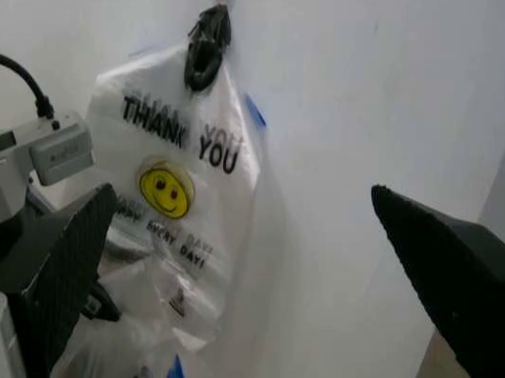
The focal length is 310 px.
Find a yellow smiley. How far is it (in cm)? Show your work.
Position in the image: (166, 186)
Edges: (149, 169), (188, 209)
Span in pixels = sqrt((188 - 149)^2 + (209 - 169)^2) = 56 px
True span: about 9.5 cm
Distance from the camera = focal length * true span / span in pixels = 310 * 9.5 / 56 = 52.6 cm
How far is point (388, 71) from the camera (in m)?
0.515
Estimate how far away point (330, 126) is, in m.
0.537
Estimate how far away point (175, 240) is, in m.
0.552
